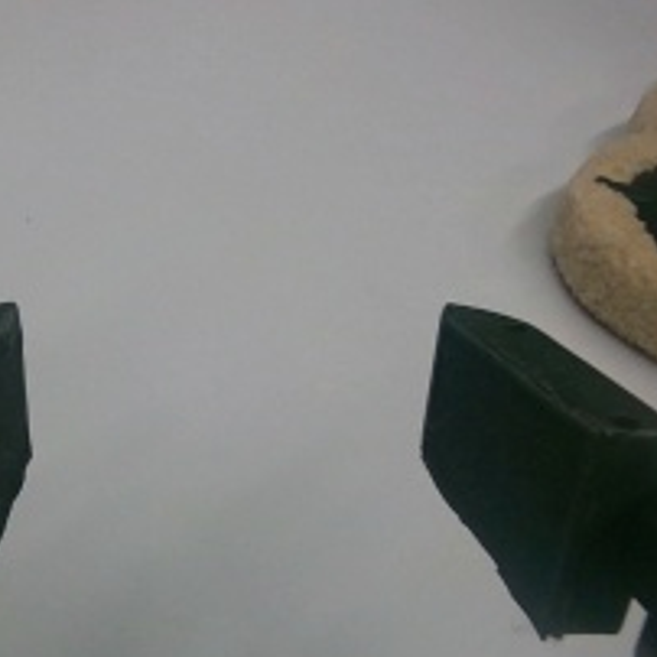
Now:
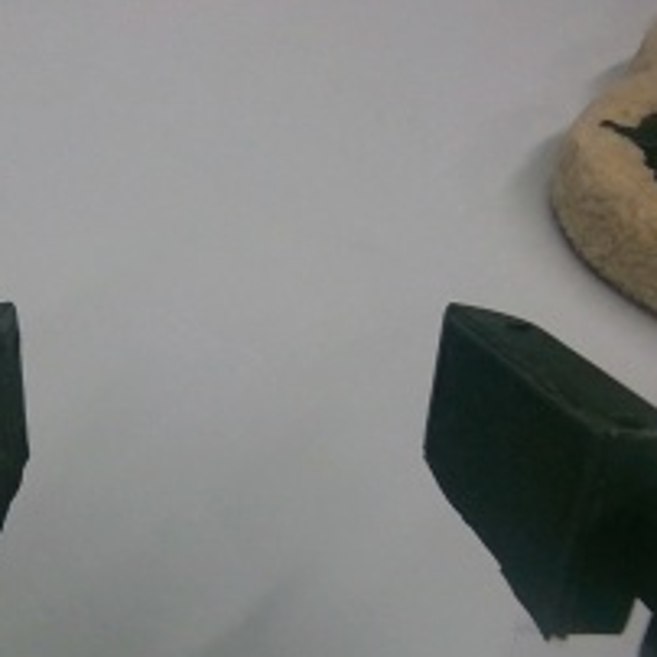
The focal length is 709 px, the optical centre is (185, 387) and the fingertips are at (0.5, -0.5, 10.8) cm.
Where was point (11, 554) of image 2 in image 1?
[14, 555]
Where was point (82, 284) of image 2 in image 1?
[95, 312]
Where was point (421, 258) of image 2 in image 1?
[423, 303]
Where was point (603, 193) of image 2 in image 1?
[596, 243]
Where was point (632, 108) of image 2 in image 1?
[625, 166]
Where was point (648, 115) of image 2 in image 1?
[641, 172]
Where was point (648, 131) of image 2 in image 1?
[641, 187]
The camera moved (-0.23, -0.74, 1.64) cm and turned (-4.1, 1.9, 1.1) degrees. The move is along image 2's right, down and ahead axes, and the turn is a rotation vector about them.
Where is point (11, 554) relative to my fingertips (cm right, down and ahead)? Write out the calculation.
Same point in image 1: (14, 555)
Lens distortion: small
With the camera's turn undone = (14, 555) rotated by (4.1, -1.9, -1.1) degrees = (-6, 507)
Parallax in y = 507 − 554 = -47 px
Pixels from centre = 507 − 387 = 120 px
Depth = (focal length × move down − pixels from centre × move ahead) / parallax = (709 × (-0.74) − 120 × 1.64) / (-47) = (-524.66 − 196.8) / (-47) = -721.46 / (-47) = 15.4 cm
Right of the camera = (x − centre x) × depth / focal length = (11 − 185) × 15.4 / 709 = -3.8 cm
Down from the camera = (y − centre y) × depth / focal length = (554 − 387) × 15.4 / 709 = 3.6 cm
Offset = (right, down, depth) − fingertips = (-3.8, 3.6, 15.4) − (0.5, -0.5, 10.8) = (-4.3, 4.1, 4.6) cm
Would closing now pinch that exact spot? no
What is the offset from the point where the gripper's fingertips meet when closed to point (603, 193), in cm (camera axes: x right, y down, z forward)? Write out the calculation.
Same point in image 1: (596, 243)
Lens distortion: small
With the camera's turn undone = (596, 243) rotated by (4.1, -1.9, -1.1) degrees = (569, 185)
Parallax in x = 569 − 603 = -34 px
Pixels from centre = 569 − 185 = 384 px
Depth = (focal length × move right − pixels from centre × move ahead) / parallax = (709 × (-0.23) − 384 × 1.64) / (-34) = (-163.07 − 629.76) / (-34) = -792.83 / (-34) = 23.3 cm
Right of the camera ≈ 13.9 cm
Down from the camera ≈ -6.5 cm
Offset = (right, down, depth) − fingertips = (13.9, -6.5, 23.3) − (0.5, -0.5, 10.8) = (13.4, -6.0, 12.5) cm
Would closing now pinch that exact spot? no
